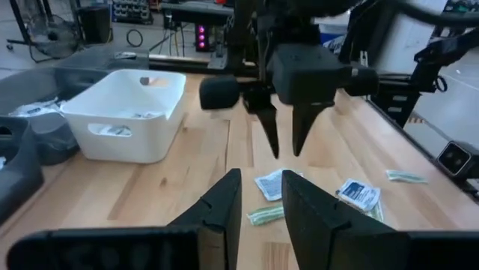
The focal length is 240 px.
[request] If this image were displayed mirrored, would the white packet at pixel (x=360, y=194) show up on the right or left half?
[reply] left
[request] If the camera image were mistakenly flipped horizontally, would the white packet at pixel (x=360, y=194) appear to the left or right of the gripper?
[reply] left
